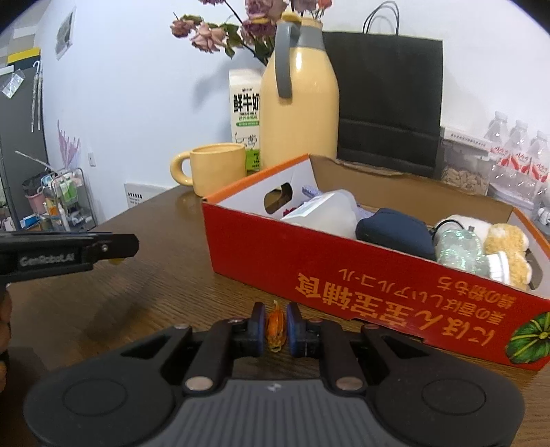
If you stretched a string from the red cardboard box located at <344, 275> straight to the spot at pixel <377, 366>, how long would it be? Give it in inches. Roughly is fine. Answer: 4 inches
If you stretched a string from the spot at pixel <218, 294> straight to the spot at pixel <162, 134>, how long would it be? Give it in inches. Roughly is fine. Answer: 34 inches
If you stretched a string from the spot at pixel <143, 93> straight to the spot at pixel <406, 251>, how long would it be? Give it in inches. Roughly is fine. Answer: 41 inches
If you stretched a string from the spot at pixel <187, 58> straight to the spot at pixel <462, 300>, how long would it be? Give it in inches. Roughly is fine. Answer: 36 inches
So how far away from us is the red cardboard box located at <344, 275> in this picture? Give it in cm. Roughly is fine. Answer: 16 centimetres
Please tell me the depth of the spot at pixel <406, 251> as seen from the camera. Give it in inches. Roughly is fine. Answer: 7 inches
